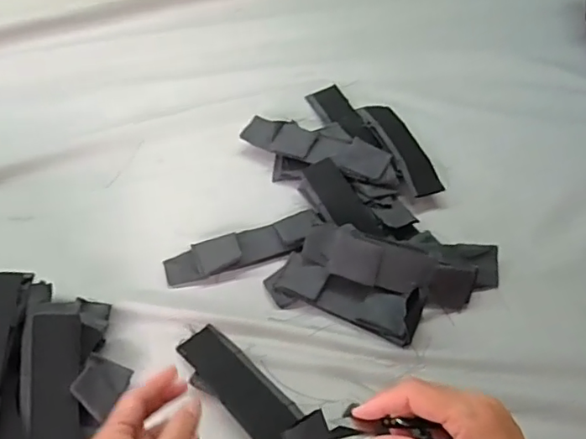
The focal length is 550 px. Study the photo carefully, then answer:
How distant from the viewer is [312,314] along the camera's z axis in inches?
22.40

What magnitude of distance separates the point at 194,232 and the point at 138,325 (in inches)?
5.20

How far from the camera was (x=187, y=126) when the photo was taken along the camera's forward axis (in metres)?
0.776

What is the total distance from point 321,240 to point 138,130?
0.347m

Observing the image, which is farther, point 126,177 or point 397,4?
point 397,4

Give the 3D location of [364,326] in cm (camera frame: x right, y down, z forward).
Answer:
(7.3, 10.9, 55.0)

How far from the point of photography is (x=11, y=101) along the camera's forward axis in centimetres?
82.8

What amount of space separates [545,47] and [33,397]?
2.702 ft

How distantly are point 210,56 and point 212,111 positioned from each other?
0.148 metres

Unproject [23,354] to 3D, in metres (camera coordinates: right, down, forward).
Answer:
(-0.234, 0.118, 0.493)

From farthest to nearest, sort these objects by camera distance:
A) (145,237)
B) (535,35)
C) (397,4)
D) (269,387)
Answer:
(397,4) → (535,35) → (145,237) → (269,387)

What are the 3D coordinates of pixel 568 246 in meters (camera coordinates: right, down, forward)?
(0.308, 0.030, 0.591)

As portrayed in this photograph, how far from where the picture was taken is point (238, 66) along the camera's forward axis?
0.874 m

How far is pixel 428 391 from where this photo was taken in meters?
0.322

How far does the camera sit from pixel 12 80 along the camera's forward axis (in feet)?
2.834

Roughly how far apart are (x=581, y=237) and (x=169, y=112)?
22.36 inches

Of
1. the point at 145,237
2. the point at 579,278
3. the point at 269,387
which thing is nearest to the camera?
the point at 269,387

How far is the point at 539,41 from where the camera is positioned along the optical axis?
0.847 metres

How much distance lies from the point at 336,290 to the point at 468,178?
23.2 centimetres

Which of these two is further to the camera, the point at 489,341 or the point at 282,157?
the point at 282,157

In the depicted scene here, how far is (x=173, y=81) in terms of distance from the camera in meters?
0.850

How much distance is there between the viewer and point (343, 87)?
0.801m
